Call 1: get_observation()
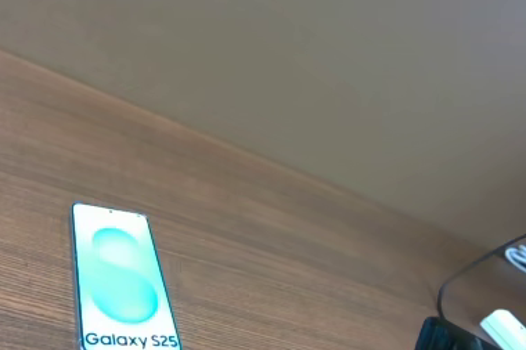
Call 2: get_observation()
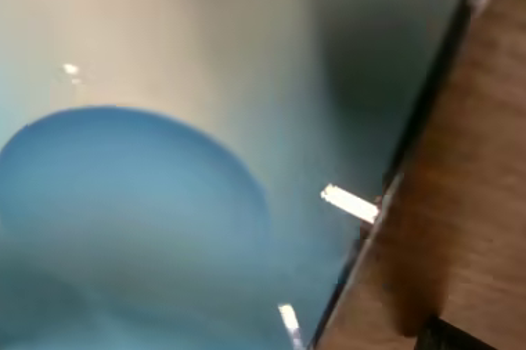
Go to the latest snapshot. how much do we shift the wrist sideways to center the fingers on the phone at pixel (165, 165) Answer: Left 0.5 centimetres.
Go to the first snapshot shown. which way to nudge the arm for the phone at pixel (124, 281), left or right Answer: Left.
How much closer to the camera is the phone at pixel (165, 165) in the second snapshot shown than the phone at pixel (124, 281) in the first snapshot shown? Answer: 26.7 centimetres.
